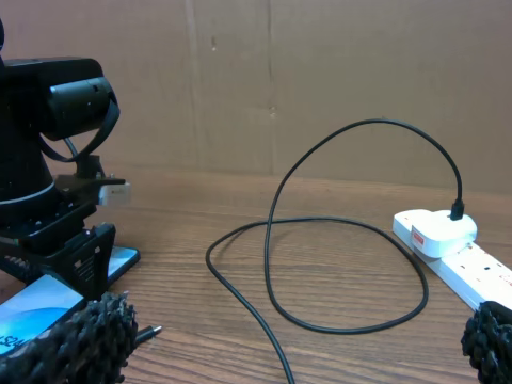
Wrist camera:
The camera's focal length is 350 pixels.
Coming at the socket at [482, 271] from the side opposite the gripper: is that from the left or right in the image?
right
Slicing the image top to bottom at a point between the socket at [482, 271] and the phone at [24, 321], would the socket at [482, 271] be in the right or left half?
right
